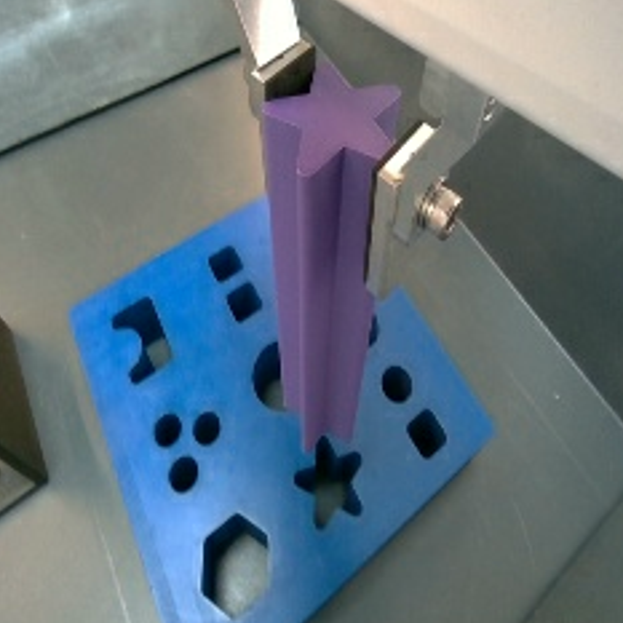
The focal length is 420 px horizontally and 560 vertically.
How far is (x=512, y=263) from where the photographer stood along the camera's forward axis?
39.1 centimetres

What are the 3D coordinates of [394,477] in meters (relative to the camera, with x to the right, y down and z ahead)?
(0.054, 0.080, 0.269)

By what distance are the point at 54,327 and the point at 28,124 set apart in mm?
200

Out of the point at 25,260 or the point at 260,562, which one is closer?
the point at 260,562

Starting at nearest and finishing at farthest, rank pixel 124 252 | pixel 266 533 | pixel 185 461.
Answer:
pixel 266 533, pixel 185 461, pixel 124 252

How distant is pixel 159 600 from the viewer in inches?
9.25

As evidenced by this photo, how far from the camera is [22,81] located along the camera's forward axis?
0.437 metres

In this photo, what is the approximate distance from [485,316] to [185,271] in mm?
264

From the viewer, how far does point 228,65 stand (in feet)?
1.690

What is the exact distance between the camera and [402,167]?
0.105m

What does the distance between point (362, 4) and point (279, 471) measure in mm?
222

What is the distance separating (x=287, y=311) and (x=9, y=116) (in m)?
0.439

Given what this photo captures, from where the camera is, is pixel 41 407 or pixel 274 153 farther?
pixel 41 407

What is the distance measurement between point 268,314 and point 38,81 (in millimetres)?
345

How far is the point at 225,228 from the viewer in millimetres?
345

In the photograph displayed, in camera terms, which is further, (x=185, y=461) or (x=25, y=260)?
(x=25, y=260)

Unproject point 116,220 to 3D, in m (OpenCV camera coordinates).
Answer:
(-0.192, -0.067, 0.409)

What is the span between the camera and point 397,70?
0.448 m

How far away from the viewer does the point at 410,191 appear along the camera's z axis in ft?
0.343

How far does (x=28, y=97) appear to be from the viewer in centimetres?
44.0

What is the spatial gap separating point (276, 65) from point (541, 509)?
312 millimetres

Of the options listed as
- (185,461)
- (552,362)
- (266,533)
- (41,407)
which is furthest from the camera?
(552,362)

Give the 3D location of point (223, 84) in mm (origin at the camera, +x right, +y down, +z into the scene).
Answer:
(-106, -206, 500)
